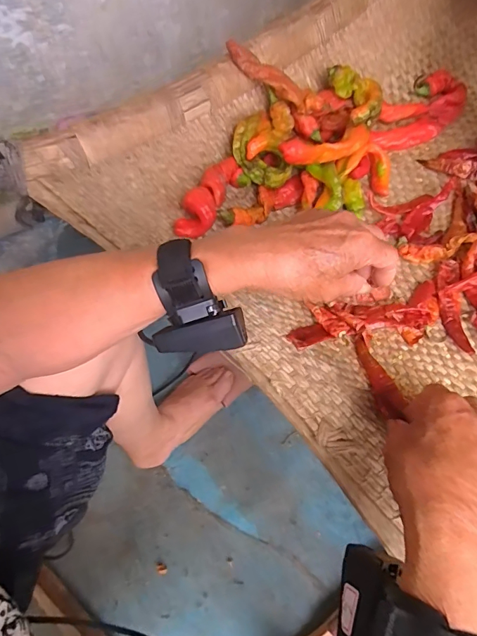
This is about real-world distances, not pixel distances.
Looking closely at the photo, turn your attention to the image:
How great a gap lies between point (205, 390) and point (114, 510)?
24.4cm

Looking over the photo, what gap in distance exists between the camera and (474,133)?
49.9cm

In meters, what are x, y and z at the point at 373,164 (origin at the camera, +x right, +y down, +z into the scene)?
(0.151, -0.172, 0.461)

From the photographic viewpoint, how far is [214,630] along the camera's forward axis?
0.613m

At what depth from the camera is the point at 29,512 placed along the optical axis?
350 millimetres

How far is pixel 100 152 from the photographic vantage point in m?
0.406

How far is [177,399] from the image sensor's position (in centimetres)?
68.4

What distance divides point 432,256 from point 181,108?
0.294 metres

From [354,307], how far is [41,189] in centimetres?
32.2

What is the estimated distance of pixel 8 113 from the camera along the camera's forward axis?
0.729 metres

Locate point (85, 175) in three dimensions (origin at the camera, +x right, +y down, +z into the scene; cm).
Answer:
(-15.1, -14.1, 40.5)

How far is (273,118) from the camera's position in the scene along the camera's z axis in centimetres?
44.7

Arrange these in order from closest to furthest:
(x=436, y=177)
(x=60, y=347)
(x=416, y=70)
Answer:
1. (x=60, y=347)
2. (x=436, y=177)
3. (x=416, y=70)

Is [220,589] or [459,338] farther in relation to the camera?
[220,589]

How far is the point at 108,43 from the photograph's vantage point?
2.483 feet

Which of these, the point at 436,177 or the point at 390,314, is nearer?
the point at 390,314

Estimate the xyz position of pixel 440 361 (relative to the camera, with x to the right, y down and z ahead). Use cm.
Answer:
(18.4, 4.0, 37.5)

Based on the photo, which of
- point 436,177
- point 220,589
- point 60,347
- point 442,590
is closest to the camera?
point 442,590

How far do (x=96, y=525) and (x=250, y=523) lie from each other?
0.814 feet

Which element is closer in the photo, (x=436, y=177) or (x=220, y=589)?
(x=436, y=177)

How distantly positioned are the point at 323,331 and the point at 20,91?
0.699 m

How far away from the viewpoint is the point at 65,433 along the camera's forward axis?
0.346 m

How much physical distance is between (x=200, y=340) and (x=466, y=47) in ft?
1.795
